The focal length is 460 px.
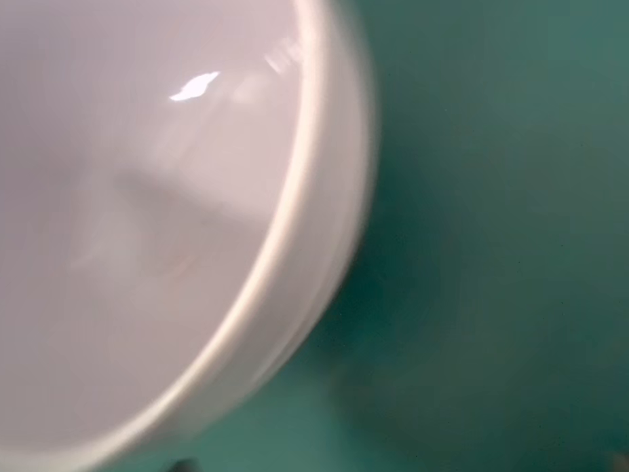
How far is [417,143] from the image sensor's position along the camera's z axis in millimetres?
120

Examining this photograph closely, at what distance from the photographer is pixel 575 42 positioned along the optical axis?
104 millimetres

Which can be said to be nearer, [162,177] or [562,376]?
[562,376]

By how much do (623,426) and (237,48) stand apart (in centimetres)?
13.7

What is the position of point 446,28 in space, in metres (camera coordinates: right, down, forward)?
(0.037, -0.054, 0.122)

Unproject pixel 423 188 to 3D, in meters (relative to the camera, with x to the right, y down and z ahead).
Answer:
(0.029, -0.012, 0.118)

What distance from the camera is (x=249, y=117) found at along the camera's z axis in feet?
0.47

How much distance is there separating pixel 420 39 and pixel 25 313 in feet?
0.40

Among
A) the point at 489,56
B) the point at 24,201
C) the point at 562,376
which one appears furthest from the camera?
the point at 24,201

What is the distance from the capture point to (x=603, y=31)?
0.10 metres

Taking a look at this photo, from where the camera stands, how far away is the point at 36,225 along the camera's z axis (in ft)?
0.45

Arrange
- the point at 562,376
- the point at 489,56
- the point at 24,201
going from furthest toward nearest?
the point at 24,201 > the point at 489,56 > the point at 562,376

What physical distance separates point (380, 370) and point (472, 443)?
2.8cm

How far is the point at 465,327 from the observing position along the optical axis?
0.11 m

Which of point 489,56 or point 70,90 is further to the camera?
point 70,90

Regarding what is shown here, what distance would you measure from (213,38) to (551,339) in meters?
0.12

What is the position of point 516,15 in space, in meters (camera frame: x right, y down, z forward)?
(0.053, -0.054, 0.112)

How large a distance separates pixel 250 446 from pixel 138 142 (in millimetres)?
90

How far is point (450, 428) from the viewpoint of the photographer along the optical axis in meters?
0.10

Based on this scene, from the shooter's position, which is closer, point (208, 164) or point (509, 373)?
point (509, 373)

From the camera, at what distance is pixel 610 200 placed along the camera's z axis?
9.4 cm

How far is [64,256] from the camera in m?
0.14

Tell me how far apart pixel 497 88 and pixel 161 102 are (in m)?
0.10
